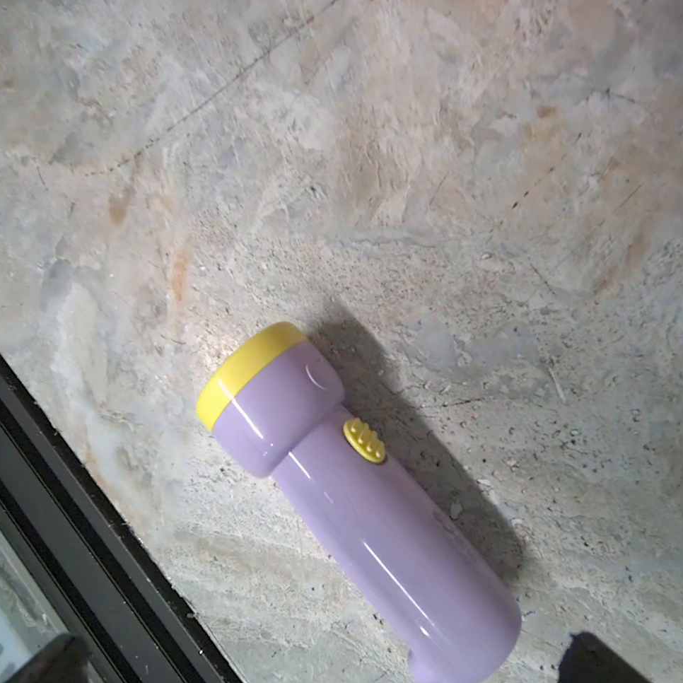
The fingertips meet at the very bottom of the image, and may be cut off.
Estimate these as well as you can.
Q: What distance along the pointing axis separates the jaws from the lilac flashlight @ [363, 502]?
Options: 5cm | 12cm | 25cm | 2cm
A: 5cm
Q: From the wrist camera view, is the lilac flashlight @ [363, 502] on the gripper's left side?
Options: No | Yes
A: No
